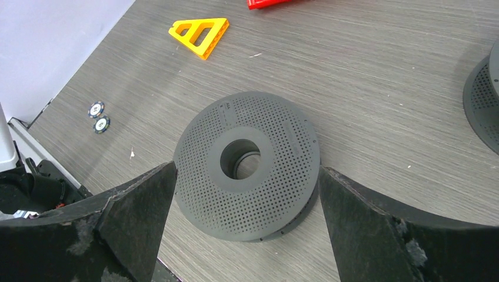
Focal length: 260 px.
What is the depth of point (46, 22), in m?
0.60
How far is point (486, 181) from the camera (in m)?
0.29
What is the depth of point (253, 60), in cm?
46.8
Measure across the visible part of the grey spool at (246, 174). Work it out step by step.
Actual span ≈ 19.6 cm
Opposite edges: (246, 92), (246, 241)
Span in the image = 241 − 92 = 149 px
